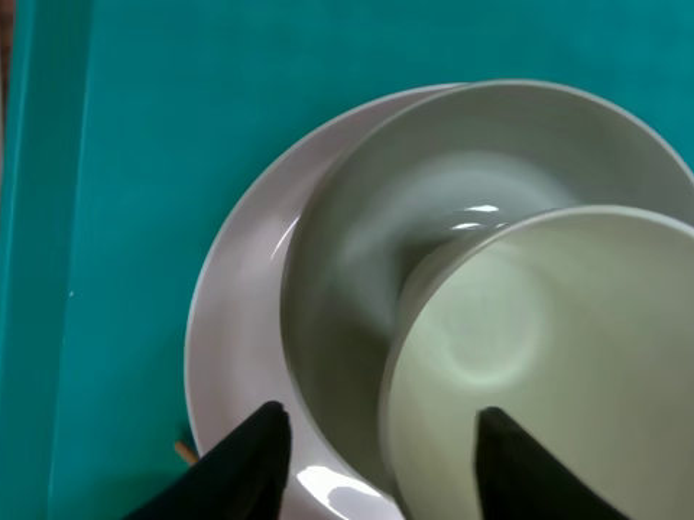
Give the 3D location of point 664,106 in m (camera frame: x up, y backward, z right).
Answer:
(0.057, -0.163, 0.117)

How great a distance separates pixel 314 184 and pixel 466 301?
0.211 feet

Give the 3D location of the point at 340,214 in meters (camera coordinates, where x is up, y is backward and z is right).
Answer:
(0.015, -0.153, -0.002)

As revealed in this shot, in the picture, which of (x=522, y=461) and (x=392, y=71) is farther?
(x=392, y=71)

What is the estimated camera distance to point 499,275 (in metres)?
0.153

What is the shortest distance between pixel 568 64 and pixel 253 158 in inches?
4.69

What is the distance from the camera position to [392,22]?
0.166 meters

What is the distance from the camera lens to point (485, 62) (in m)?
0.166

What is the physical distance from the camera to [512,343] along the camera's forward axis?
153mm

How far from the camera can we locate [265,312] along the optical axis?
0.168 meters

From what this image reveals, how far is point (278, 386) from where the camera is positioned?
0.172 m

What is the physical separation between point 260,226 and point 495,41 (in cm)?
10.6

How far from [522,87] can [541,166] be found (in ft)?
0.114

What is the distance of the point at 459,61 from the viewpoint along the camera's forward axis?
16.6 centimetres

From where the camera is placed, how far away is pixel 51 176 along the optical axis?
0.170 m

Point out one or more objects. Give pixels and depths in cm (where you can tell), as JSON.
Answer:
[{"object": "pale pink plate", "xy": [229, 340], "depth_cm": 16.4}, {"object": "white cup", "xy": [593, 360]}, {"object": "greyish-white bowl", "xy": [353, 275], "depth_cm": 16.0}]

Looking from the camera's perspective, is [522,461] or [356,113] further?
[356,113]
